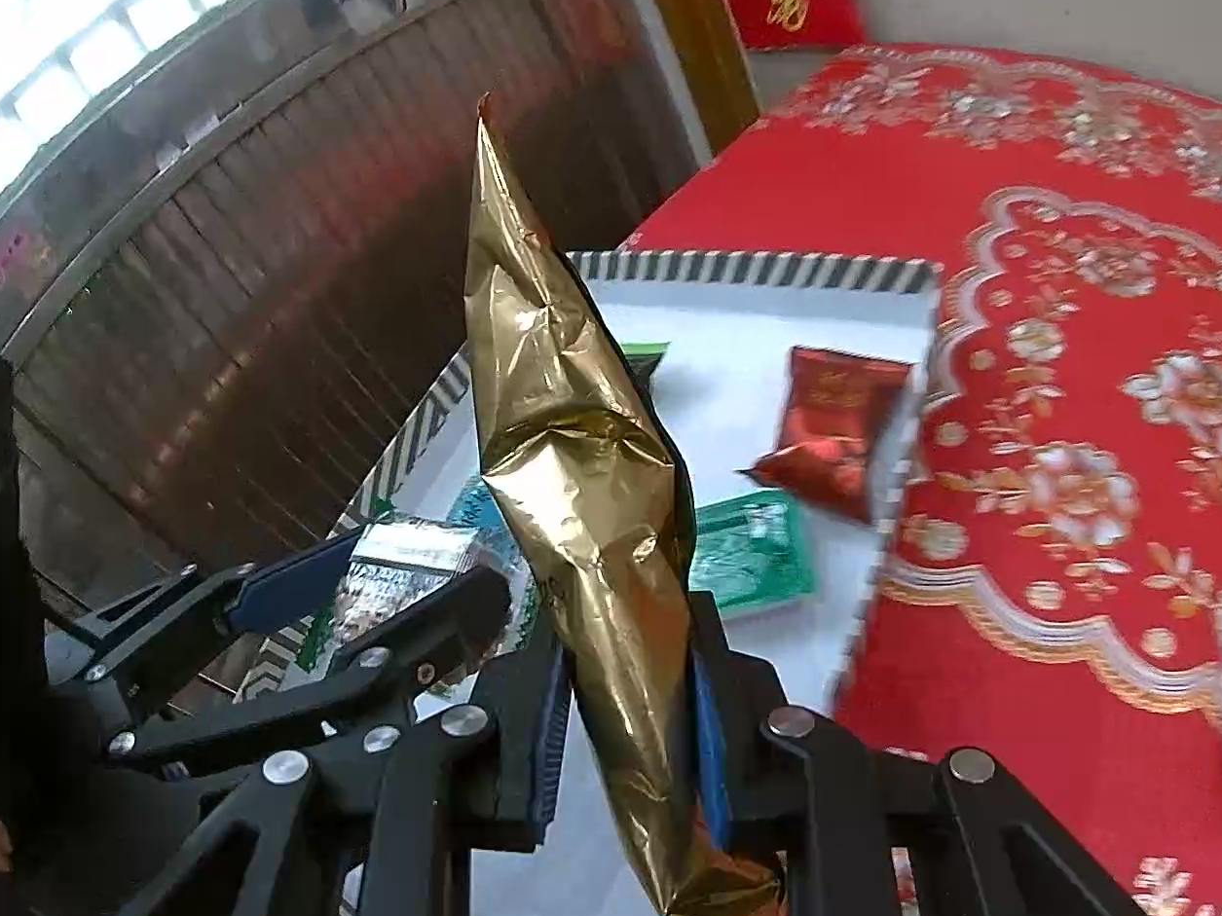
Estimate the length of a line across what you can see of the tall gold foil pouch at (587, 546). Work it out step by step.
Physical span: about 3.2 cm
Edge pixels: (530, 568), (690, 507)
Apparent span = sqrt((690 - 530)^2 + (568 - 507)^2) = 171 px
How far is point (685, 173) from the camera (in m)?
0.71
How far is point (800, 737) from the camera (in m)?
0.07
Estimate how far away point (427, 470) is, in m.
0.29
